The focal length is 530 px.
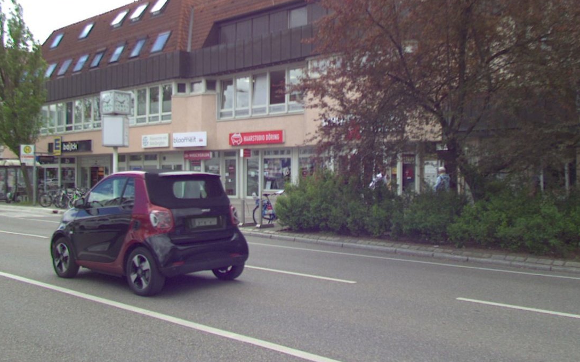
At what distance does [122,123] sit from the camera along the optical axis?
23296 mm

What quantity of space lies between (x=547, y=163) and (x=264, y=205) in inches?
275

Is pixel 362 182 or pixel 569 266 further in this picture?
pixel 362 182

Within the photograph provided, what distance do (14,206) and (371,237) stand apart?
86.4ft

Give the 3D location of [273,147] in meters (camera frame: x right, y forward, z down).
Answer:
(-0.85, 27.01, -1.68)

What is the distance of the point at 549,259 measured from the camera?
31.9 feet

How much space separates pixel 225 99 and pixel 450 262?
21998 millimetres

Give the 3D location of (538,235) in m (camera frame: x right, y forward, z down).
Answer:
(4.50, 9.92, 0.94)

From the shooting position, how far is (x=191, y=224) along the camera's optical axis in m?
5.77

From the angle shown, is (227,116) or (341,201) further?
(227,116)

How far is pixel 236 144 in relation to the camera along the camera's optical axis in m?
28.4

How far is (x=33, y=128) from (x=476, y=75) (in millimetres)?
27640

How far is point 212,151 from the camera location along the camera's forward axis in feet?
99.9

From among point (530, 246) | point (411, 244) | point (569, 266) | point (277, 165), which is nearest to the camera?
point (569, 266)

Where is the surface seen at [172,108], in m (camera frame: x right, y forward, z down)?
(-6.73, 30.17, -4.05)

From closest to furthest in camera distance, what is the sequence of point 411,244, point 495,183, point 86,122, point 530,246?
1. point 530,246
2. point 411,244
3. point 495,183
4. point 86,122

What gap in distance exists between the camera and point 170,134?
30238mm

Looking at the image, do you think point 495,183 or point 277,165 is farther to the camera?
point 277,165

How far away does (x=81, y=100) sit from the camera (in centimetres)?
3653

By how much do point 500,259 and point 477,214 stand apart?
5.12 ft

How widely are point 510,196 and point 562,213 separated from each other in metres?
1.46

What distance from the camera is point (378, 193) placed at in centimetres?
1491

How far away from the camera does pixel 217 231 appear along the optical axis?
5665mm
